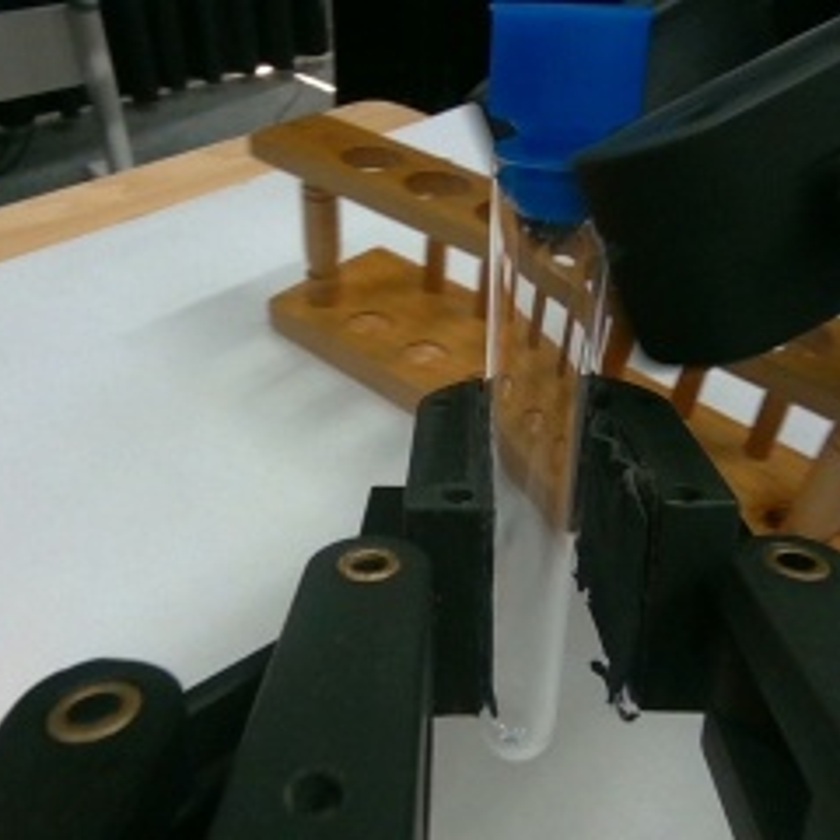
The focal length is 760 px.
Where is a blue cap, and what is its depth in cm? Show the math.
Pixel: (572, 47)
Edges: (488, 108), (634, 115)
Size in the image = sqrt((634 - 488)^2 + (115 - 108)^2) = 146 px
True size: about 1.3 cm
Distance from the camera = focal length * true size / size in the image = 760 * 1.3 / 146 = 6.8 cm
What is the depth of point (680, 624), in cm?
7.8
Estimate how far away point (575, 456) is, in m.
0.086
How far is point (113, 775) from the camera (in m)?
0.052
